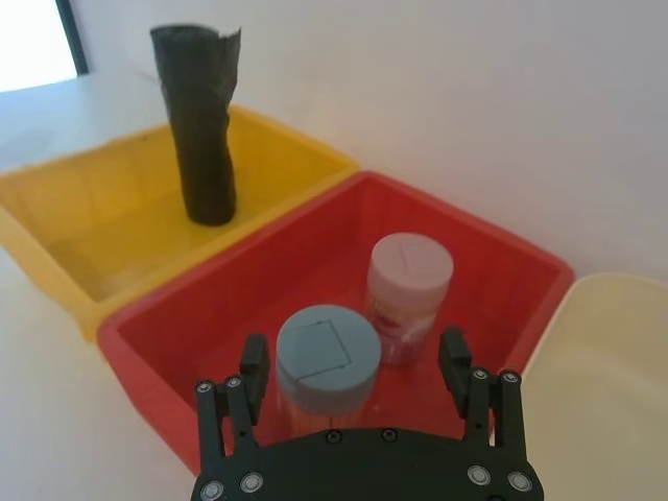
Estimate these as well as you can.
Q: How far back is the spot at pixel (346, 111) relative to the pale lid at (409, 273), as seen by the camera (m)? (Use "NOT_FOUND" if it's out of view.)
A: 0.180
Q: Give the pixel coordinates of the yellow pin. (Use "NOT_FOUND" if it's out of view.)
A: NOT_FOUND
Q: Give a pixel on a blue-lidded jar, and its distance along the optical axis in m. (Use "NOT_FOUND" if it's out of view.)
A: (326, 360), 0.188 m
